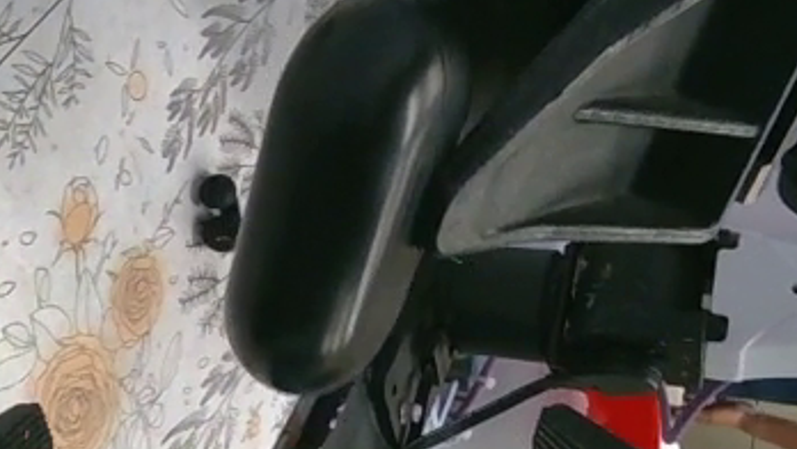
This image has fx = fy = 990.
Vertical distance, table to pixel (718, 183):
0.169 m
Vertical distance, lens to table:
0.184 m
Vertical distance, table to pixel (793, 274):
0.185 m
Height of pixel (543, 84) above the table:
0.145 m
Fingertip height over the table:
0.118 m
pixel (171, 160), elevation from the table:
0.000 m
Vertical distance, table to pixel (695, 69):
0.164 m
